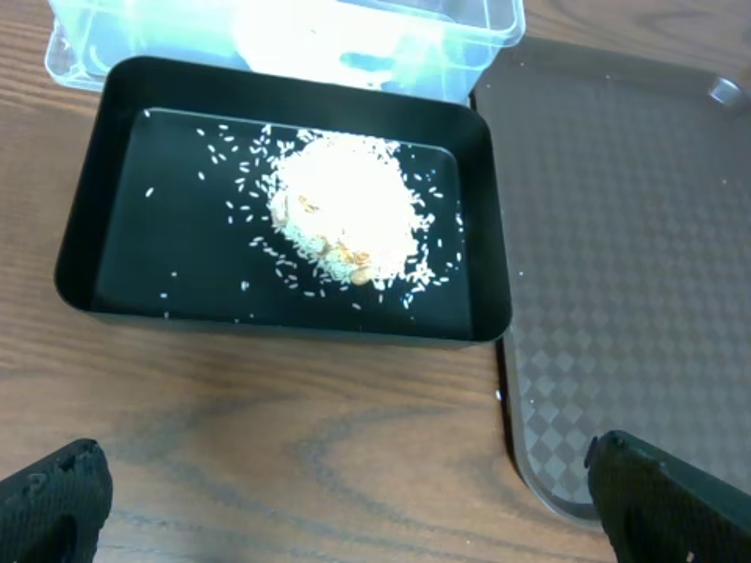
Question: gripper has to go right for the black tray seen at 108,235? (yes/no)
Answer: no

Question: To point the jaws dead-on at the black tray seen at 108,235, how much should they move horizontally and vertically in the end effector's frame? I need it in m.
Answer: left 0.152, down 0.044

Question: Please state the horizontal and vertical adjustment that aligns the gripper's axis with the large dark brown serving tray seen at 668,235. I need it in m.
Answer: right 0.270, down 0.077

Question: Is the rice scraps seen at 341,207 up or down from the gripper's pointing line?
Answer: down

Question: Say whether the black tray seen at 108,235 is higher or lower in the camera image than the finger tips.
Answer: higher

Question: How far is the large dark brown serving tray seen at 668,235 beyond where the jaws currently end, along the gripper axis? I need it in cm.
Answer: 32.5

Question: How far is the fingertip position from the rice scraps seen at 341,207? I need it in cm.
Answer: 28.5

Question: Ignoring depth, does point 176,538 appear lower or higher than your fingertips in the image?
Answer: lower

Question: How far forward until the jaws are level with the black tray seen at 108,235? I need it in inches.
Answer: 9.3

